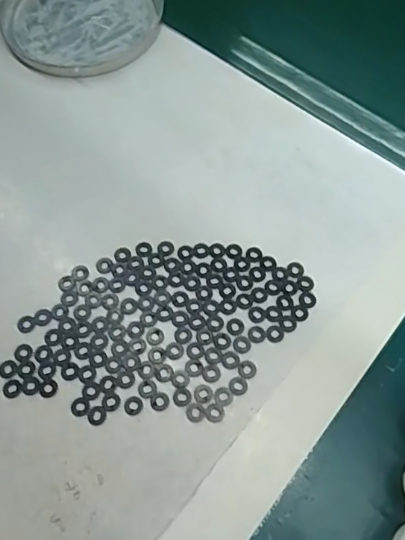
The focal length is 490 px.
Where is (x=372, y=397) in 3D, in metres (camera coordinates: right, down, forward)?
(0.097, 0.072, 0.278)

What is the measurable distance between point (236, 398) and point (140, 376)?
5.7cm

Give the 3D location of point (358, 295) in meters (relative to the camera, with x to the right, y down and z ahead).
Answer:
(0.096, 0.016, 0.301)

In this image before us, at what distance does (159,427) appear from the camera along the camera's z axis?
0.890ft

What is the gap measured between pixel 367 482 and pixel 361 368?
0.061m

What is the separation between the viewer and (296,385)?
0.279m

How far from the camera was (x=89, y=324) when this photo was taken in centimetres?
29.5

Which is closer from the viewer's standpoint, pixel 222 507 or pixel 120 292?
pixel 222 507

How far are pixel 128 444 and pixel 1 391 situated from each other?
7.9 cm

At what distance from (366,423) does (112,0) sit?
37.8cm

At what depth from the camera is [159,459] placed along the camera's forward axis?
26.5 centimetres

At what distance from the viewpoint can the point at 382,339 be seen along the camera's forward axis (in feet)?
0.953

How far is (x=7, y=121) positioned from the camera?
35.7 cm

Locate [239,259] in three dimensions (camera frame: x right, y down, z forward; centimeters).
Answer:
(2.4, -0.7, 31.3)

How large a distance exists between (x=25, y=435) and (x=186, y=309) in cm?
11.4

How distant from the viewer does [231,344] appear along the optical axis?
290mm

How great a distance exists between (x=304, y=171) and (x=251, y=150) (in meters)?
0.041

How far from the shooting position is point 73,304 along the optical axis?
30.0 centimetres

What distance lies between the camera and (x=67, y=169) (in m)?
0.341
